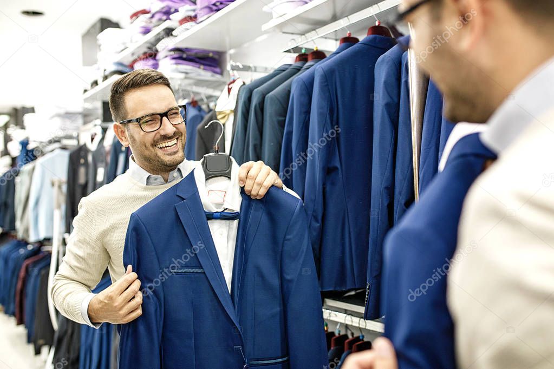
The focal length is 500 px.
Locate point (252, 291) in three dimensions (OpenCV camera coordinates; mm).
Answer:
(-73, 321, 1493)

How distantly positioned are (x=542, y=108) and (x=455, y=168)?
0.12 m

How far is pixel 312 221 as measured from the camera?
2.06 m

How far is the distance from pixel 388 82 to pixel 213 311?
3.40 feet

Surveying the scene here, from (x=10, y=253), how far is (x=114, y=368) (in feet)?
11.6

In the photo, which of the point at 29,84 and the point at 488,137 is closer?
the point at 488,137

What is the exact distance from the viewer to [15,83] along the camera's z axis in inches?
300

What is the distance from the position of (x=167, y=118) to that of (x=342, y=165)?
74 cm

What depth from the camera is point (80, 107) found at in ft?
18.5

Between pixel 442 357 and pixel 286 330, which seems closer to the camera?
pixel 442 357

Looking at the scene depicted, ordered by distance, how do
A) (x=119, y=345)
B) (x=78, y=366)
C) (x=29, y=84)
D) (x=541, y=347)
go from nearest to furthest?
(x=541, y=347)
(x=119, y=345)
(x=78, y=366)
(x=29, y=84)

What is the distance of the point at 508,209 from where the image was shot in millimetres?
460

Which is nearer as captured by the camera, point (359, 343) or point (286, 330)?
point (286, 330)

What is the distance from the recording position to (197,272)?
1.46m

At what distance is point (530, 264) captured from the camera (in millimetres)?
443

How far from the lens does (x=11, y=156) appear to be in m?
7.32

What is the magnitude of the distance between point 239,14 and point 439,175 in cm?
232

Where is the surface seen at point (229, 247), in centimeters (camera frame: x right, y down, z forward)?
(-15, 20, 158)

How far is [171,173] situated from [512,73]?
1.45 meters

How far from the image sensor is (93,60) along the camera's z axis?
577 cm

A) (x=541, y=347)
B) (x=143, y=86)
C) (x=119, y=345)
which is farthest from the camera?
(x=143, y=86)

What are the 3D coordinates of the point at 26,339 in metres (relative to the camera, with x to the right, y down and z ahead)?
(-2.70, 1.67, 5.39)

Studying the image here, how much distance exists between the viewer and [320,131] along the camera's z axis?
80.0 inches
